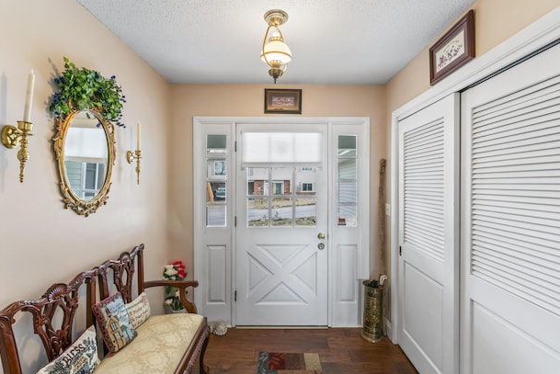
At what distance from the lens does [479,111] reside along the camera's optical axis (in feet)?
5.32

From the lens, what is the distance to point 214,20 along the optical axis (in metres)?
1.79

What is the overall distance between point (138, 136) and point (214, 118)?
916 millimetres

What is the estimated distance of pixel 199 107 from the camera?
2914 mm

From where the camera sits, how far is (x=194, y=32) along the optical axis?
76.1 inches

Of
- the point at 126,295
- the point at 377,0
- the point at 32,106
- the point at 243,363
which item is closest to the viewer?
the point at 32,106

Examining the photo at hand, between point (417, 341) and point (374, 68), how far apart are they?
90.6 inches

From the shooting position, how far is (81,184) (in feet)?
5.30

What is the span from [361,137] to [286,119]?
0.80 m

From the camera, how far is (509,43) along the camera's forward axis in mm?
1323

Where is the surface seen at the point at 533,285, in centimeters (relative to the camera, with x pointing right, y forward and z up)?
(114, 127, -44)

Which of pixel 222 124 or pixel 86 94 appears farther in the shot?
pixel 222 124

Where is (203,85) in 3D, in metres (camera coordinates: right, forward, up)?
(-0.77, 2.90, 1.03)

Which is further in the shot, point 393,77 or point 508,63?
point 393,77

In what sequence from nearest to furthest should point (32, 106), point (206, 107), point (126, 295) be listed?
point (32, 106), point (126, 295), point (206, 107)

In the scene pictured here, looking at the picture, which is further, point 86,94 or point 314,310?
point 314,310

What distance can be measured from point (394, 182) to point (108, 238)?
2338 millimetres

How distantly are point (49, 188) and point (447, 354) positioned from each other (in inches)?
98.4

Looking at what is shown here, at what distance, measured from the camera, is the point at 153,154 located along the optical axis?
256 centimetres

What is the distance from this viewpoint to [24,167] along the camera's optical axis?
1.27 metres

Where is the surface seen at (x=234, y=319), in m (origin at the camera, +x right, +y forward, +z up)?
(-0.47, 2.94, -1.37)

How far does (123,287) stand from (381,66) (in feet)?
8.71

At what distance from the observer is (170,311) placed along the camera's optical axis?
2790 mm
